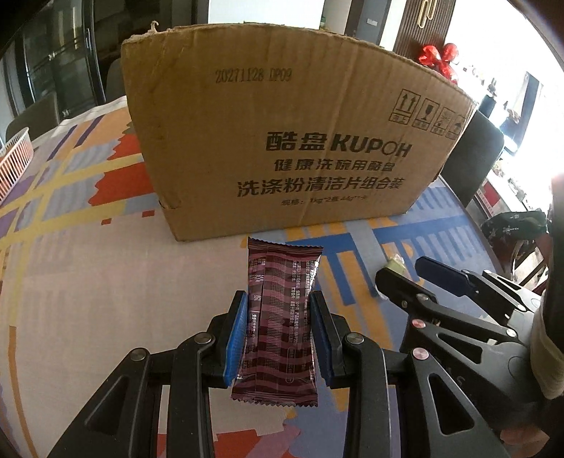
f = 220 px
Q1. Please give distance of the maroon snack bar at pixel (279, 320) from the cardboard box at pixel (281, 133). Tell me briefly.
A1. 3.7 inches

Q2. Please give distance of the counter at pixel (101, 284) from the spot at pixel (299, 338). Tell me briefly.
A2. 6.3 inches

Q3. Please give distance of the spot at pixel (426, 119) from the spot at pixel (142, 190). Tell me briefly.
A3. 10.1 inches

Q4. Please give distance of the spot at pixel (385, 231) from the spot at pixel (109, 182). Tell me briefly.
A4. 12.3 inches

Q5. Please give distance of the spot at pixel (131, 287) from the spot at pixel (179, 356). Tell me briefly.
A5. 4.4 inches

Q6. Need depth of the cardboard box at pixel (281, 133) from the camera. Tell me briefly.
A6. Around 4.2 inches.

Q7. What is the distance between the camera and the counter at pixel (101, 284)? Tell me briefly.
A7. Depth: 5.2 inches.

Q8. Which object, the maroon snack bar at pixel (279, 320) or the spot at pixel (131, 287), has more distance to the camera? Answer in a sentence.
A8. That would be the spot at pixel (131, 287).

